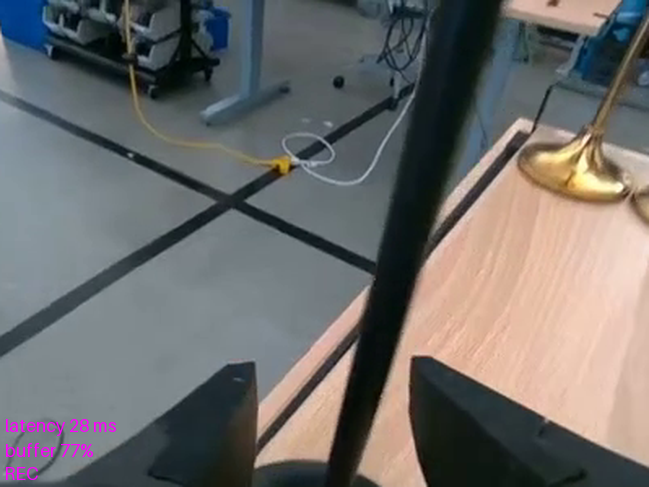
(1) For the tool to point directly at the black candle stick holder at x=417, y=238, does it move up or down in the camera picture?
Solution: up
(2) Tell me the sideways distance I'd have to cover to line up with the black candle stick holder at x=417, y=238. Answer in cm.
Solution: right 0.4
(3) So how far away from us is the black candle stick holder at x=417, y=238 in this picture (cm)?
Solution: 5.6
